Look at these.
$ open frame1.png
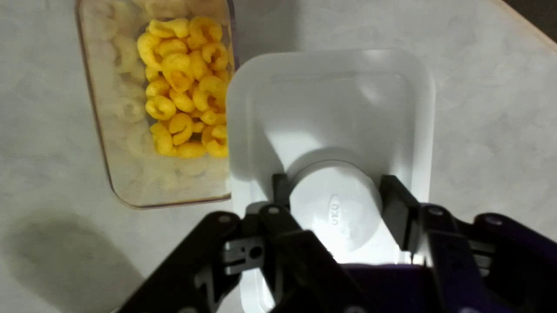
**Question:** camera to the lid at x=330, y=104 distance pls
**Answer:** It's about 15.9 centimetres away.

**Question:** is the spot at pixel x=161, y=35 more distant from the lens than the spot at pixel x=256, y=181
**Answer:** Yes.

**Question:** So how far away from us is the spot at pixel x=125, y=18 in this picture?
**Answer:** It's 34.1 centimetres away.

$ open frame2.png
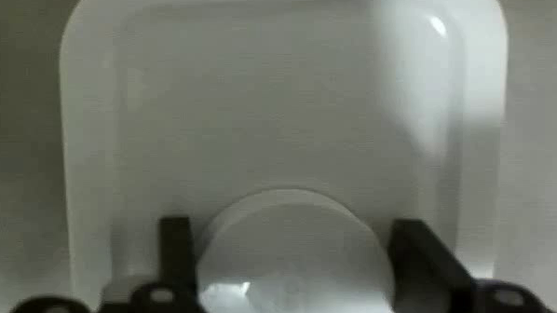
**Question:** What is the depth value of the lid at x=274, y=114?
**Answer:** 16.3 centimetres.

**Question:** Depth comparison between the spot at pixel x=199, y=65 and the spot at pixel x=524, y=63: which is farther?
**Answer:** It's the spot at pixel x=524, y=63.

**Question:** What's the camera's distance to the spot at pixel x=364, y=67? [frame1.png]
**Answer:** Depth: 15.4 centimetres.

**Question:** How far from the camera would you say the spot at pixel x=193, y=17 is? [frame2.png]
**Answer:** Depth: 15.6 centimetres.

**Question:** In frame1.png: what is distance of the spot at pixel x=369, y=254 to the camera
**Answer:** The spot at pixel x=369, y=254 sits about 18.4 centimetres away.

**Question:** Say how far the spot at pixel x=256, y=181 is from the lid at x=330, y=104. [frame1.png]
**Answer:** About 5.5 centimetres.

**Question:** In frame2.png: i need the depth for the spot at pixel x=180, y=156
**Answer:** Somewhere near 16.2 centimetres.

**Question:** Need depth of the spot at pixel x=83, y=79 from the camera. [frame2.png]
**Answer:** Estimated at 15.3 centimetres.

